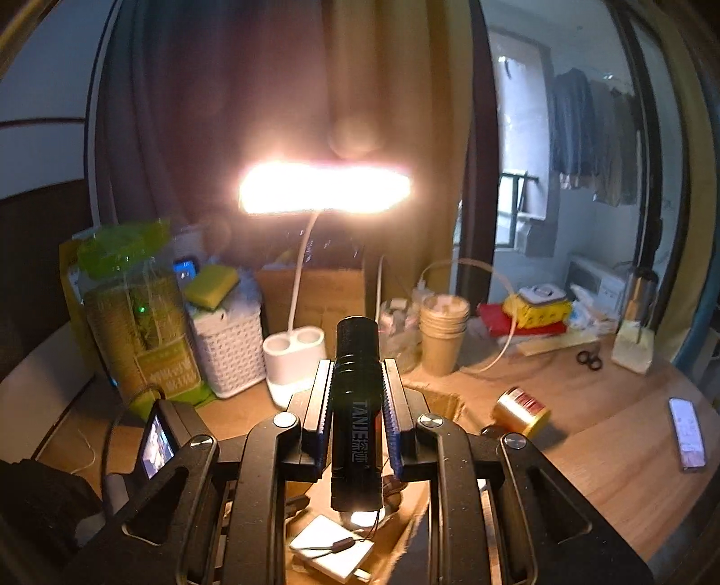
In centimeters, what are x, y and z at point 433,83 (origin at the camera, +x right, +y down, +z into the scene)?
(13.4, -36.6, 36.5)

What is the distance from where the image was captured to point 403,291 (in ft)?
1.782

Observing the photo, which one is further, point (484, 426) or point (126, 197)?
point (126, 197)

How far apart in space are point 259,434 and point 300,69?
482mm

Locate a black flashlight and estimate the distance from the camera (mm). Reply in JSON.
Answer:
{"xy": [357, 405], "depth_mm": 98}

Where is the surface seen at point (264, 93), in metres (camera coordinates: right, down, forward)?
(-0.152, -0.335, 0.354)

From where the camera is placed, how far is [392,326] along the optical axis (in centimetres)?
39.1

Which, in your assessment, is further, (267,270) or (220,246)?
(220,246)

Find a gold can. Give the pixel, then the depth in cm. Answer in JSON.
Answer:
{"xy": [522, 412], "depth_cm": 26.2}

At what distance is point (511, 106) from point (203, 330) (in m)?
2.832

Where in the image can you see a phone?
[686, 432]

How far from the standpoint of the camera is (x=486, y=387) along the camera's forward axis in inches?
14.87

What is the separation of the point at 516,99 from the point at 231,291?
273.9 centimetres

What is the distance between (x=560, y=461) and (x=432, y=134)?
53.3 centimetres

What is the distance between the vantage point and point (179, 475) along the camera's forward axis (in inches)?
2.00

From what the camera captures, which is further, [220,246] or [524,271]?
[524,271]

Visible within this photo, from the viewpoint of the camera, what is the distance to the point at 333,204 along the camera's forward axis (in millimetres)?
238

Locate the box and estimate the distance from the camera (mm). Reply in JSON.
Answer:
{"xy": [443, 401], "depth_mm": 287}

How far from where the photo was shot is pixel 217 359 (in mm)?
340

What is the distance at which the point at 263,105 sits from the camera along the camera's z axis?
0.366 meters

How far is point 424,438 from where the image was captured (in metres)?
0.074
